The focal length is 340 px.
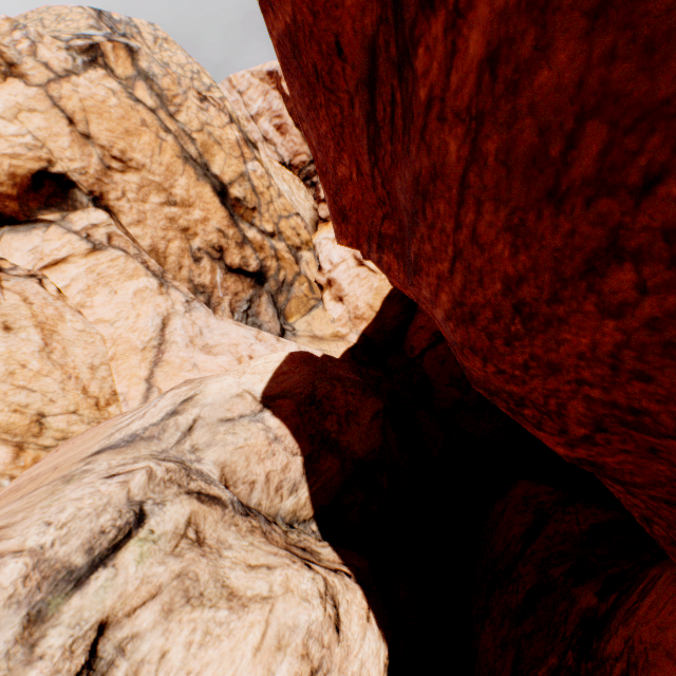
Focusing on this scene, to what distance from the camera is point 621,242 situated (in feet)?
4.26

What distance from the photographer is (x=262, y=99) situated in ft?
118

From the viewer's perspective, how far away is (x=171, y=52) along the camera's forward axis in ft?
69.3

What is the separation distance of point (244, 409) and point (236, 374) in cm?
82

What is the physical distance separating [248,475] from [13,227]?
14.3m

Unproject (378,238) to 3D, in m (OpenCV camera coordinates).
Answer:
(0.49, -1.20, 4.06)

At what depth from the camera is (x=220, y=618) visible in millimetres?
4348

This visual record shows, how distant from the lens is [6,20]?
14273mm

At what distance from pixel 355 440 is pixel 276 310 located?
51.2 feet

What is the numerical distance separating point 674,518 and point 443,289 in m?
3.46

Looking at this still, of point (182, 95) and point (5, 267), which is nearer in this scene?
point (5, 267)

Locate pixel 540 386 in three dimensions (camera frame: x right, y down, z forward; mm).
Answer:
(1301, 309, 2174)

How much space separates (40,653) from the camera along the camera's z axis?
11.5ft

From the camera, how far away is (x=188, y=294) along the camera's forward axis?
14102 mm

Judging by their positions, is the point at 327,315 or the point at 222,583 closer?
the point at 222,583

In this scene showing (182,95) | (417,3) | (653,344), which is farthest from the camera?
(182,95)

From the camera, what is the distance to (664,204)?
3.66 feet

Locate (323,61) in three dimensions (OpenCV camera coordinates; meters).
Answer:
(-0.11, -2.12, 2.59)

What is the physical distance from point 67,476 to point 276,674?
406cm

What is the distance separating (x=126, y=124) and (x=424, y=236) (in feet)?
63.9

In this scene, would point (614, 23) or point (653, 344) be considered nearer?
point (614, 23)

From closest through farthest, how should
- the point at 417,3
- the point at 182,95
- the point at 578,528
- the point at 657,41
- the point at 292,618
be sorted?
1. the point at 657,41
2. the point at 417,3
3. the point at 292,618
4. the point at 578,528
5. the point at 182,95

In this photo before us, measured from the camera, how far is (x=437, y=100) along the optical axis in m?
1.82
